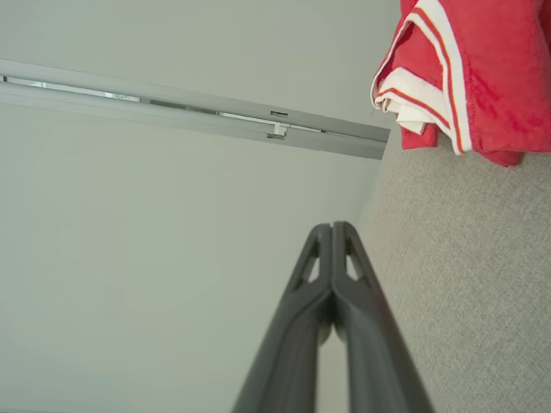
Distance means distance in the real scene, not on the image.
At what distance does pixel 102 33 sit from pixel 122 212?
0.227 metres

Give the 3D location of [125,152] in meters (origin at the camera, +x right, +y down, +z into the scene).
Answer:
(-0.189, -0.069, 0.491)

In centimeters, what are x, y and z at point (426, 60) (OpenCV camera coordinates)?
(7.8, -7.6, 18.3)

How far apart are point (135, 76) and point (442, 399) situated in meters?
0.441

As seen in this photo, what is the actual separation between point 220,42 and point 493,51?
1.162 feet

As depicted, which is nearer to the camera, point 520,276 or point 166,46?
point 520,276

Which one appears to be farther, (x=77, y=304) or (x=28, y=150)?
(x=77, y=304)

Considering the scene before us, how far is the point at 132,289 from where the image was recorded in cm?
61.4

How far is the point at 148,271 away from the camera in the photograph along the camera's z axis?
1.972ft

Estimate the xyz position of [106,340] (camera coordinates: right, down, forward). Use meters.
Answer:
(-0.284, 0.226, 0.658)

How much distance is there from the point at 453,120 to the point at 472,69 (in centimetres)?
2.5

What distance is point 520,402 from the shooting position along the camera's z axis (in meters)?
0.154

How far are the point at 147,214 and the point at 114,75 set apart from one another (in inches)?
7.31

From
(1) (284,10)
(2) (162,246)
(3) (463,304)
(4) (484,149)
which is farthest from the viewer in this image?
(2) (162,246)

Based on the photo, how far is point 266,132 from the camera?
0.481 metres

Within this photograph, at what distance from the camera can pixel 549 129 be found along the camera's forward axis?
0.126 metres

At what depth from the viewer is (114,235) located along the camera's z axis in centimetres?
55.0

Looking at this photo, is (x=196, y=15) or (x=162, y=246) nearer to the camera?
(x=196, y=15)

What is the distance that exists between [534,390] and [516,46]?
145 millimetres

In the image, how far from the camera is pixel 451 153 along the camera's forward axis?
0.220m

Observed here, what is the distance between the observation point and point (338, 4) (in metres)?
0.411

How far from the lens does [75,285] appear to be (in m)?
0.590

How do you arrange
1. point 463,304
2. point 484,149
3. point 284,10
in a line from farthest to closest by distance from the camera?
point 284,10
point 463,304
point 484,149
